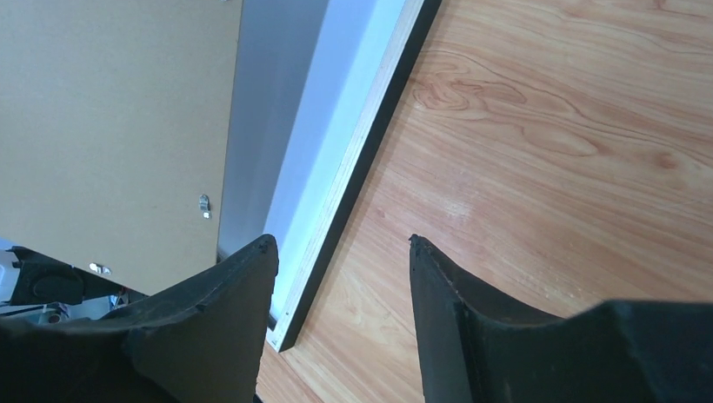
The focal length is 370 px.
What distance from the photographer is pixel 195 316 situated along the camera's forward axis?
75 mm

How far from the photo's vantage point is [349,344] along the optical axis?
12.96 inches

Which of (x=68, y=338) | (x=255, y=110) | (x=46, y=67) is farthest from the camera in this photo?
(x=255, y=110)

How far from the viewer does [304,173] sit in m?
0.356

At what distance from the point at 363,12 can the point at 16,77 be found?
284mm

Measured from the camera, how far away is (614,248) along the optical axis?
20.8 centimetres

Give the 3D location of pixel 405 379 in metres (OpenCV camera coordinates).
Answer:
(0.039, 0.141, 0.294)

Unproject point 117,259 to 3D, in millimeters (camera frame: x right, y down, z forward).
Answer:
(-235, 57, 363)

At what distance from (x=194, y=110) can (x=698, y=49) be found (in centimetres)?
30.7

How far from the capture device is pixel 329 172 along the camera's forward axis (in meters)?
0.336

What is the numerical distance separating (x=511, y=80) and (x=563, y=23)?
0.134ft

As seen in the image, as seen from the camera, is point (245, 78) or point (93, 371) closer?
point (93, 371)

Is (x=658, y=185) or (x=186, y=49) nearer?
(x=658, y=185)

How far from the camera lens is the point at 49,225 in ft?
1.167

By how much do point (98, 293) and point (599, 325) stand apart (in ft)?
2.299

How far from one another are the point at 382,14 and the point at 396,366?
283mm

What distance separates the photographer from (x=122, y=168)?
0.314 metres

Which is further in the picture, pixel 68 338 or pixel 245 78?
pixel 245 78

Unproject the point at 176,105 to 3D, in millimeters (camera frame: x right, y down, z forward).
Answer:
(-136, -73, 280)

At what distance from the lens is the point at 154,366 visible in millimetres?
60

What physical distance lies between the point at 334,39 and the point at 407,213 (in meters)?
0.168

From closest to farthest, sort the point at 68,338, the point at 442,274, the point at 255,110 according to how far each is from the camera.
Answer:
the point at 68,338, the point at 442,274, the point at 255,110

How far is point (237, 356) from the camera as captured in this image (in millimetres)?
100
